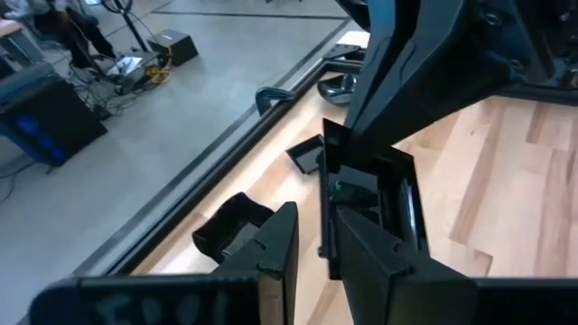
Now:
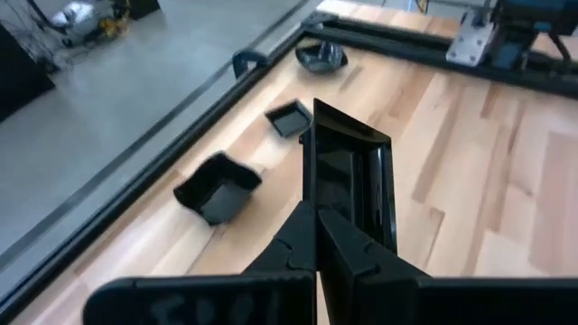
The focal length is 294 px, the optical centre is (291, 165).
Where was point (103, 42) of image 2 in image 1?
[149, 88]
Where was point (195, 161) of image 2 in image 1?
[217, 202]
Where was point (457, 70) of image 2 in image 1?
[494, 93]
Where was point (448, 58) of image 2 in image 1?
hidden
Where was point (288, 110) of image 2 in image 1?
[311, 146]
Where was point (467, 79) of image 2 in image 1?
[507, 101]
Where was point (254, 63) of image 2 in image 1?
[276, 99]
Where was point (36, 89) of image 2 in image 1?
[92, 134]
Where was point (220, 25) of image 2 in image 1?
[253, 64]
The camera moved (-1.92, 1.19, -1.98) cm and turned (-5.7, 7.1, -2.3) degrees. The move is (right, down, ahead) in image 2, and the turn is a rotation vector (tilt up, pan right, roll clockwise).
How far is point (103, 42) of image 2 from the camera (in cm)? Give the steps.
Same point in image 1: (149, 88)
Lens distortion: small
Corrected for the turn = (149, 88) rotated by (5.7, -7.1, 2.3) degrees = (99, 42)
Shift in x = 99 - 103 = -4 px, too small to triangulate
Depth by eye ~ 260.2 cm
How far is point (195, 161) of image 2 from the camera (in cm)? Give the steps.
Same point in image 1: (217, 202)
Lens distortion: small
Corrected for the turn = (217, 202) rotated by (5.7, -7.1, 2.3) degrees = (177, 170)
Shift in x = 177 - 195 = -18 px
Pixels from centre = 177 - 291 = -114 px
Depth = (focal length * move right - pixels from centre * move ahead) / shift = (294 * (-1.92) - (-114) * (-1.98)) / (-18) = (-564.48 - 225.72) / (-18) = -790.2 / (-18) = 43.9 cm
